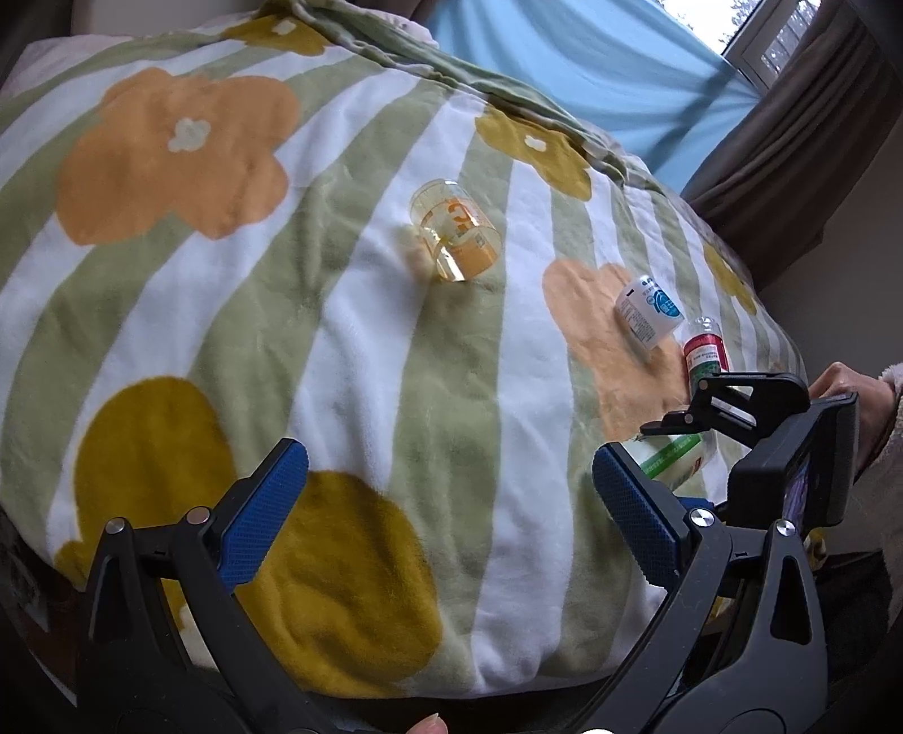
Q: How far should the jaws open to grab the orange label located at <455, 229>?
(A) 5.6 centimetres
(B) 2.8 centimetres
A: A
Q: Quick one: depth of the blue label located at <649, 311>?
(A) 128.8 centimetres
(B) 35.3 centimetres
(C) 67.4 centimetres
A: B
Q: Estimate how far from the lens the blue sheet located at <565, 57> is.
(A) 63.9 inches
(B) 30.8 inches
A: B
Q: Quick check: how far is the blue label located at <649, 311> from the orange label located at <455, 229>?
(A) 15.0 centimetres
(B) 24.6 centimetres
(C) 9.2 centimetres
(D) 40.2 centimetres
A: B
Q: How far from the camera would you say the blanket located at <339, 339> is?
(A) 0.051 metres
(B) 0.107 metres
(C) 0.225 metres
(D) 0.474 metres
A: C
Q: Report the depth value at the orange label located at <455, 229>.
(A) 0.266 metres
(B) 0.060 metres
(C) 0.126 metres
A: A
